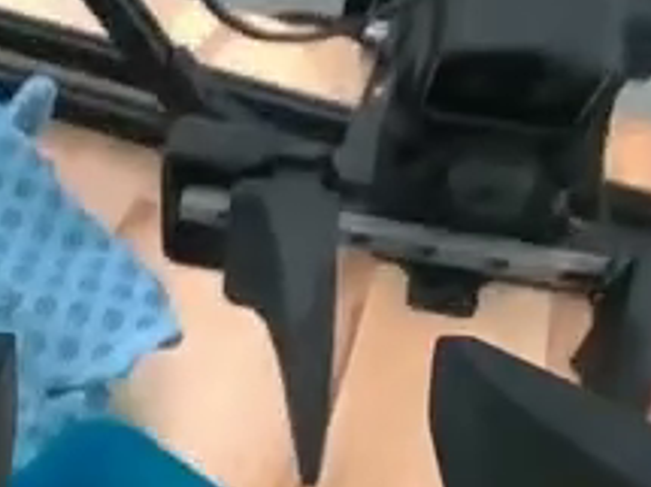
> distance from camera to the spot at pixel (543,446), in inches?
3.5 inches
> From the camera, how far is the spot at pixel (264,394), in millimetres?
463 millimetres
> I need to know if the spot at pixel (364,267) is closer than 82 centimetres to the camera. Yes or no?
yes
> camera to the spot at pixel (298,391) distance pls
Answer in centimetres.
25.7 centimetres
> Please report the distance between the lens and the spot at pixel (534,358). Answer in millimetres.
516 millimetres
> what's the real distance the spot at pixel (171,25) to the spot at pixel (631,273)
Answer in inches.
18.2 inches
